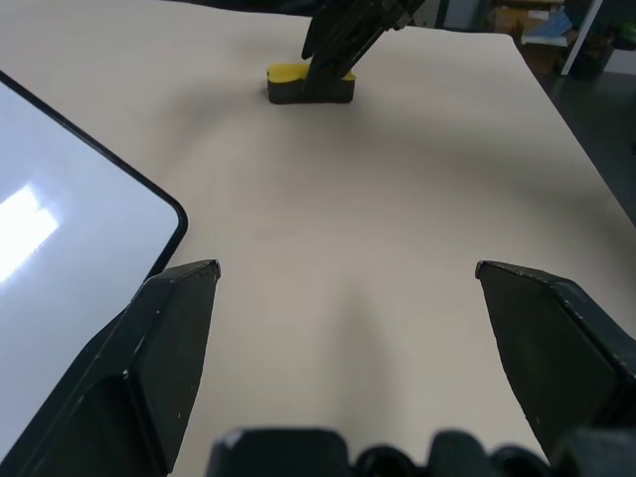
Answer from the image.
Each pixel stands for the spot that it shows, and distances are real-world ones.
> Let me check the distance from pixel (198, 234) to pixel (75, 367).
~16.7 centimeters
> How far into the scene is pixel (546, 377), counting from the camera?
~7.4 centimeters
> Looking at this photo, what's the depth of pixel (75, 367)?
~5.9 centimeters
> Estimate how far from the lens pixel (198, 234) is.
~22.2 centimeters
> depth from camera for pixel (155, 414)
~6.3 centimeters
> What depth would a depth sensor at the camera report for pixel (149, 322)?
~6.4 centimeters
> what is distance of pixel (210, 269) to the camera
~9.8 centimeters
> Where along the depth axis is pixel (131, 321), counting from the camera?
~6.5 centimeters
